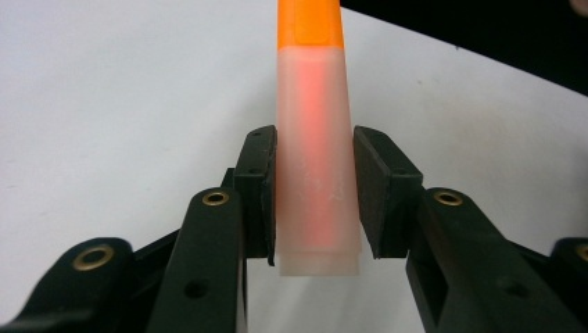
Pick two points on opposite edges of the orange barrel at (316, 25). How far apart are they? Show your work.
Real size ≈ 2.3 cm
Edge pixels: (278, 25), (341, 25)
Size in the image = 341 − 278 = 63 px
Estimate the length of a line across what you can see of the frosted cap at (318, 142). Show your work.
Real size ≈ 7.4 cm
Edge pixels: (318, 47), (318, 275)
Size in the image = 275 − 47 = 228 px
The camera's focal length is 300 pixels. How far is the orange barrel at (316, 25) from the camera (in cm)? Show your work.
Depth = focal length × real size ÷ size in the image = 300 × 2.3 ÷ 63 = 11.0 cm
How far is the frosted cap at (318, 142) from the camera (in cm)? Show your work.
Depth = focal length × real size ÷ size in the image = 300 × 7.4 ÷ 228 = 9.7 cm
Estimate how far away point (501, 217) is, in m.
0.166
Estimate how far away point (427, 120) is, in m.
0.203
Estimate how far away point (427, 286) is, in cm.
7.3
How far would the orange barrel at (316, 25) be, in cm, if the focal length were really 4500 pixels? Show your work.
Depth = focal length × real size ÷ size in the image = 4500 × 2.3 ÷ 63 = 164.3 cm
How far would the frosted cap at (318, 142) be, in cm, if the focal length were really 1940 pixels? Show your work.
Depth = focal length × real size ÷ size in the image = 1940 × 7.4 ÷ 228 = 63.0 cm
